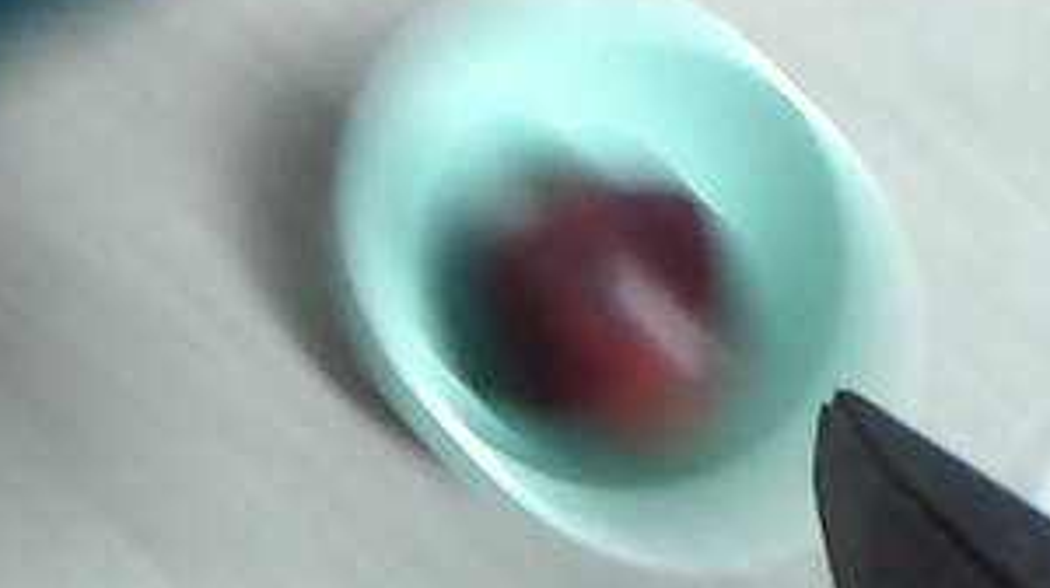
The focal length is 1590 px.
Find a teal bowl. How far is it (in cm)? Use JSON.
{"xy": [547, 64], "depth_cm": 41.2}
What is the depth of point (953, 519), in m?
0.099
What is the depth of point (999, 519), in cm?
9.9
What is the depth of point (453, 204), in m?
0.387
